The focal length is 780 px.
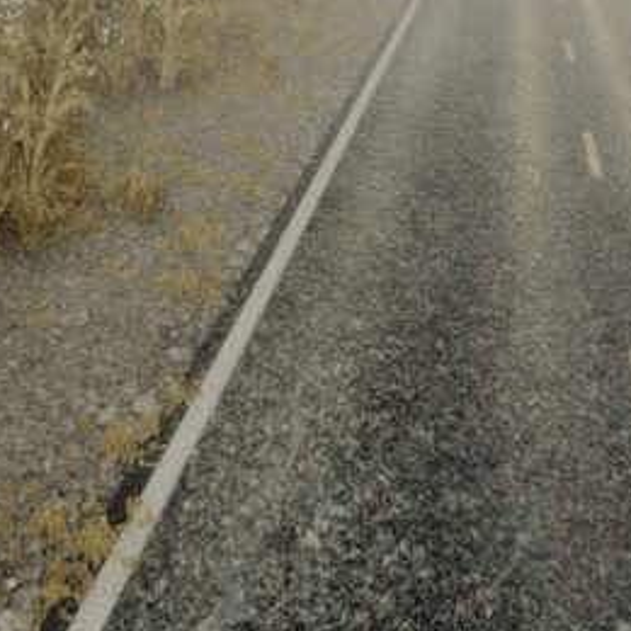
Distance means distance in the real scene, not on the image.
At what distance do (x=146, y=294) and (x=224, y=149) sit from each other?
3.04m

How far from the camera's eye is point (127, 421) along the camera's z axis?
19.8ft

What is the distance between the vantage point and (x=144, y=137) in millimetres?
9131

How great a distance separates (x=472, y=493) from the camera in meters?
6.03

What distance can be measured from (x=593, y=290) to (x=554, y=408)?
222 cm

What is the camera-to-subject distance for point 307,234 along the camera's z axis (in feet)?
26.9

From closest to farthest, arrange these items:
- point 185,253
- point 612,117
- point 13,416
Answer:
point 13,416
point 185,253
point 612,117

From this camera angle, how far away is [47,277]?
6954 millimetres

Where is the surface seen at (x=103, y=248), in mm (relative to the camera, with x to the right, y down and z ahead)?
(-2005, -696, 7447)

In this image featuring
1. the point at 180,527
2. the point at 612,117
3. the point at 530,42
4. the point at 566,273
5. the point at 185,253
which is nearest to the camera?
the point at 180,527

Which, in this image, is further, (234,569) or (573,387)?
(573,387)

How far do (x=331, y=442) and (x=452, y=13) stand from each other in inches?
527

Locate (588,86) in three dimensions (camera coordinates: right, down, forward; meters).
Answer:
(5.39, -4.55, 14.57)

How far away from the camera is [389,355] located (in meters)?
6.99

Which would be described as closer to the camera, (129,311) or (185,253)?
(129,311)

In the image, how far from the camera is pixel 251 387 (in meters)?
6.37

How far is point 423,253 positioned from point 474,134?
146 inches

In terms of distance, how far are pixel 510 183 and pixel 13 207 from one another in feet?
20.7

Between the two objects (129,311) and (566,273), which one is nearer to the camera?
(129,311)

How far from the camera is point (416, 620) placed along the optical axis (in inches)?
205

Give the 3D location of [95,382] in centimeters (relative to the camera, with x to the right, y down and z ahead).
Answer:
(-167, 43, 624)

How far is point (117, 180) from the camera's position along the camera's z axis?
8117mm

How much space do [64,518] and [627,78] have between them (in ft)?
48.3
